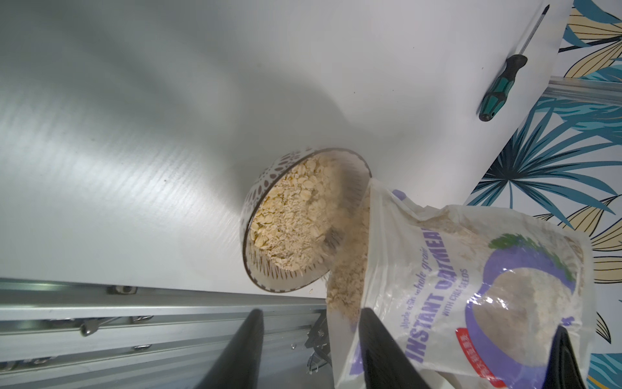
Question: What's the depth of the small round bowl at x=275, y=280 in this frame? Reply in plain English.
Answer: I'd say 16.9 centimeters.

Question: which way to nudge the arm for the bag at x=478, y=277, left or right
Reply in plain English.
Answer: The bag? right.

Question: For this frame, decide whether the end effector is aligned with the small round bowl at x=275, y=280 to within 3 centimeters. True or false?
Answer: False

Question: Along the approach direction, how far is the bag past the fingertips? Reply in plain English.
Answer: Estimated 3.3 centimeters.

